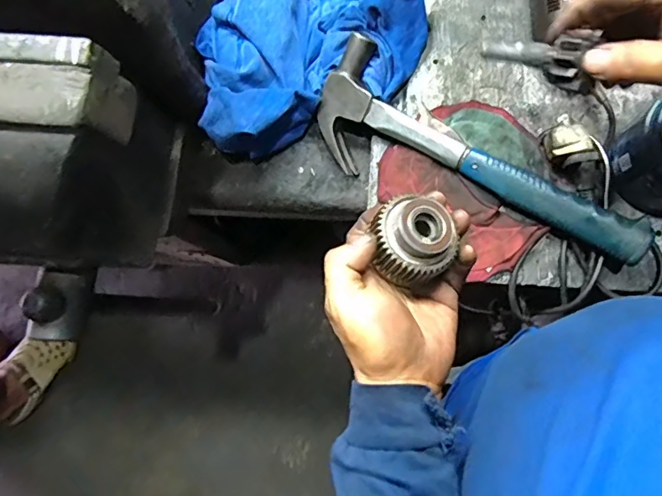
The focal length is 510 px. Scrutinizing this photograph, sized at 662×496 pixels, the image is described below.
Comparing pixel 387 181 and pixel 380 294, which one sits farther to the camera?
pixel 387 181

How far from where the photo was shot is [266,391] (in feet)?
4.513

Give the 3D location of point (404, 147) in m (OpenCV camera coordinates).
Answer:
(0.075, -0.101, 0.498)

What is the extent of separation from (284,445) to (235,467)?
140 millimetres

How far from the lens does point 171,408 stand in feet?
4.659

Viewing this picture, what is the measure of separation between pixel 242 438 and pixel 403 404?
112.7cm

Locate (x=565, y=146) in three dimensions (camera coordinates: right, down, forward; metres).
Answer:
(0.217, -0.094, 0.447)

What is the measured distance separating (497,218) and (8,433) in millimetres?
1416

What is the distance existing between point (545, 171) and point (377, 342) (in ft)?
0.825

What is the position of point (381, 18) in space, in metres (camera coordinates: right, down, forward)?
(0.050, -0.223, 0.479)

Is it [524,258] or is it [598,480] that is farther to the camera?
[524,258]

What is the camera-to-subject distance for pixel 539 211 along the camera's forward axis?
443 mm

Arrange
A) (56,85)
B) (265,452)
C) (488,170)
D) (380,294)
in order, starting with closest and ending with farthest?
(56,85)
(380,294)
(488,170)
(265,452)

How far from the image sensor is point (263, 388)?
137.6 cm

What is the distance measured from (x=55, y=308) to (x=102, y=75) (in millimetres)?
214

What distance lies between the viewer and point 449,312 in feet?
1.232

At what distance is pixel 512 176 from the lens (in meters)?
0.449

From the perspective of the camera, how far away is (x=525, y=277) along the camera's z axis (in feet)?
1.550

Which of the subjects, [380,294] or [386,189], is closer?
[380,294]

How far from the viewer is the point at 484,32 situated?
1.641 ft

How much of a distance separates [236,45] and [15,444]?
1354mm

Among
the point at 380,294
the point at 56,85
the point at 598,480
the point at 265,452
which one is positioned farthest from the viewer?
the point at 265,452

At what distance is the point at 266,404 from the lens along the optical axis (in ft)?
4.485
